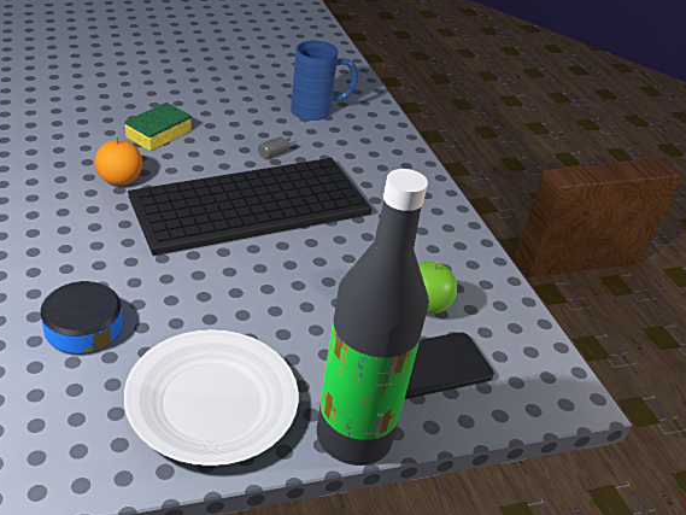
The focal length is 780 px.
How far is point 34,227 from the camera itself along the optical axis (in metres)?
0.953

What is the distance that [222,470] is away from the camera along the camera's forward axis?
0.717 metres

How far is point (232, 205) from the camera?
1.014 meters

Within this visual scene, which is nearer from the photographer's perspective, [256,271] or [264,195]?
[256,271]

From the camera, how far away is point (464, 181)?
8.936 feet

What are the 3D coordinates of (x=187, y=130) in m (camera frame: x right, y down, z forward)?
(-0.236, -0.192, 1.162)

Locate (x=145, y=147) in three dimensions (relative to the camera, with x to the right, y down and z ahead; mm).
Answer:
(-289, -161, 1118)

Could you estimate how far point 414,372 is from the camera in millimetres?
834

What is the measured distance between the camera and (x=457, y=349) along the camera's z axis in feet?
2.849

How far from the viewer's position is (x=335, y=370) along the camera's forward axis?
68.2 centimetres

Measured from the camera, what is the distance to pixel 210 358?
81.2cm

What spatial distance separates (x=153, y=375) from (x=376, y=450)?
0.776ft

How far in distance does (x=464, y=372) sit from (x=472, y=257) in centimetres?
21.1

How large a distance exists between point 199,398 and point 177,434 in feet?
0.166

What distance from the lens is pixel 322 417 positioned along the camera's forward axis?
0.736 meters

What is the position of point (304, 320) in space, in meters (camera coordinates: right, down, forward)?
(-0.044, 0.072, 0.885)

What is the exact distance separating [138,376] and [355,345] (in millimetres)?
253

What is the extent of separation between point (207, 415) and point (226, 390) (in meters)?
0.037

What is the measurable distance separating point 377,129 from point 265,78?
234mm
